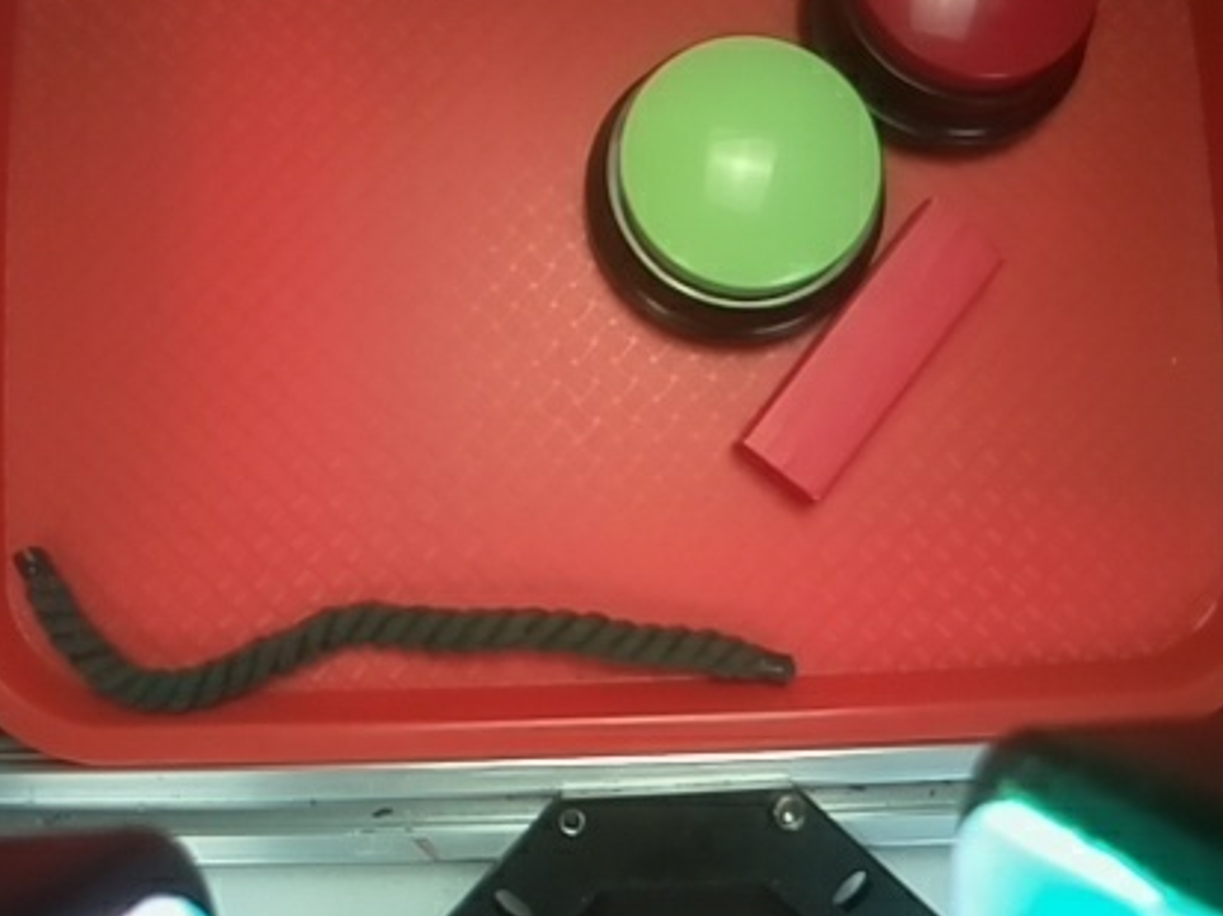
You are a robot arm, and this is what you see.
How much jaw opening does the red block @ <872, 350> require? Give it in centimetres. 3.0 centimetres
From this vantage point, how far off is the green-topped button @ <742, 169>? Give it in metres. 0.272 metres
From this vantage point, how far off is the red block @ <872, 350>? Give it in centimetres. 29.2 centimetres
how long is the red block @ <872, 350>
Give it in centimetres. 9.7 centimetres
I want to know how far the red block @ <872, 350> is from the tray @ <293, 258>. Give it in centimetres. 18.2 centimetres
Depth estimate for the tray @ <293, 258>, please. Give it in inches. 12.0 inches
